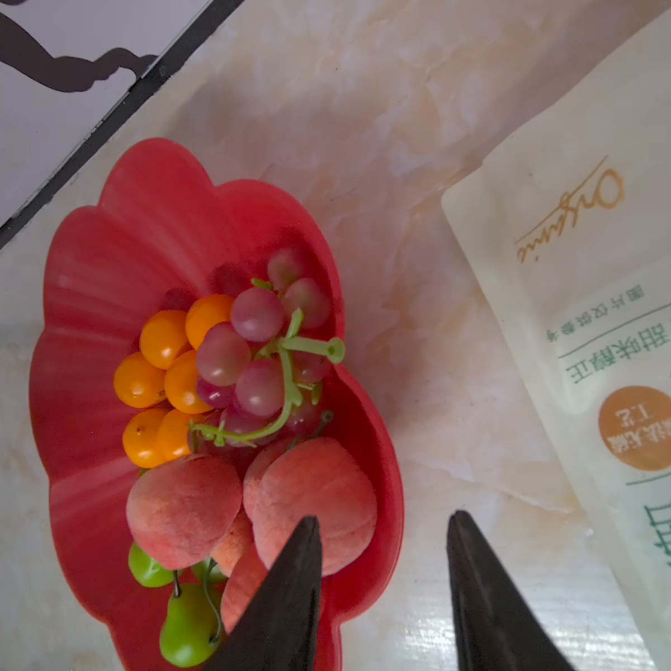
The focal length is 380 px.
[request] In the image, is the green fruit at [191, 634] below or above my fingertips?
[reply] below
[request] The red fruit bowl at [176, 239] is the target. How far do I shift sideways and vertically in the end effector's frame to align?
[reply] 10.8 cm left, 3.3 cm up
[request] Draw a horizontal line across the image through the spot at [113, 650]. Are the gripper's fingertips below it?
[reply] no
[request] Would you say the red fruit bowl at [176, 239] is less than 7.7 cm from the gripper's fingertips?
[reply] no
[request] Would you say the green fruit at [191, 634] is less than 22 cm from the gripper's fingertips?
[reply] yes
